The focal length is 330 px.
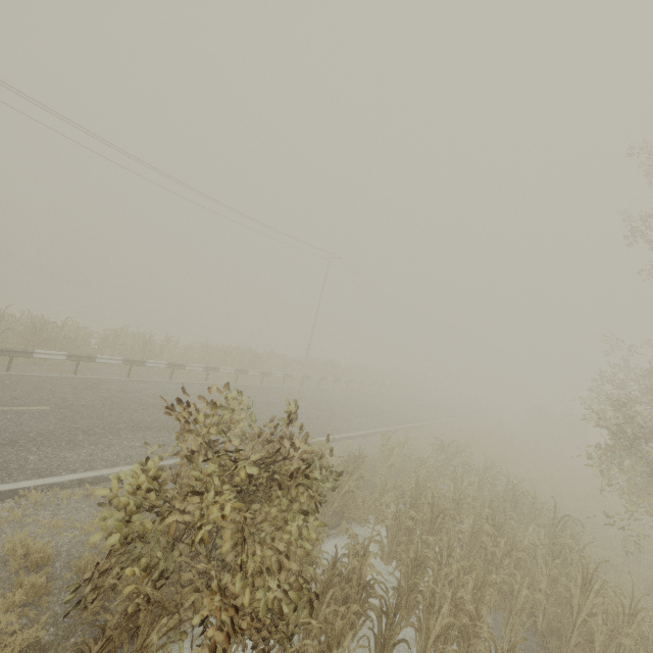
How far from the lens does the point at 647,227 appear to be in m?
13.0

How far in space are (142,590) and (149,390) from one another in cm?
1096

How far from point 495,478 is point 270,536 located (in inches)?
460

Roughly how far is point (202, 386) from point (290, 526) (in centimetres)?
1327

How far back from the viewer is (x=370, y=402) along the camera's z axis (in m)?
24.5

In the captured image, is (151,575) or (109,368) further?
(109,368)

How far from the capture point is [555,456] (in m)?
24.9

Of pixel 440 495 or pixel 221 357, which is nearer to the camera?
pixel 440 495

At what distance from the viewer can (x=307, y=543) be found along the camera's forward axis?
170 inches

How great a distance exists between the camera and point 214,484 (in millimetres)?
4355

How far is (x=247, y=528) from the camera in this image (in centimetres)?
436

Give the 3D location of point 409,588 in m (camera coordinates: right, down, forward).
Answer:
(1.60, 5.04, 6.29)

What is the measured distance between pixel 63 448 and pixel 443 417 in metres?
26.1

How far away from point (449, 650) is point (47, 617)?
5533 mm

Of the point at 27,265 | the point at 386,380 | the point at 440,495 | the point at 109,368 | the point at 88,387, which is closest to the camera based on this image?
the point at 440,495

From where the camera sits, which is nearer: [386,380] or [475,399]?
[386,380]

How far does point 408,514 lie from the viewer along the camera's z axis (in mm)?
7660

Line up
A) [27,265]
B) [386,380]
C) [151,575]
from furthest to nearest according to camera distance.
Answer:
[27,265]
[386,380]
[151,575]

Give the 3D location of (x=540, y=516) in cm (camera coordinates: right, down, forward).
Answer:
(618, 550, 944)

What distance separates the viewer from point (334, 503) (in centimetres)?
862

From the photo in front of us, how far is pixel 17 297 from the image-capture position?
31.3 metres

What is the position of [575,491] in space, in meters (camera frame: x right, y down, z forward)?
(12.50, 8.26, 16.36)

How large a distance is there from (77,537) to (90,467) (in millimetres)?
2097
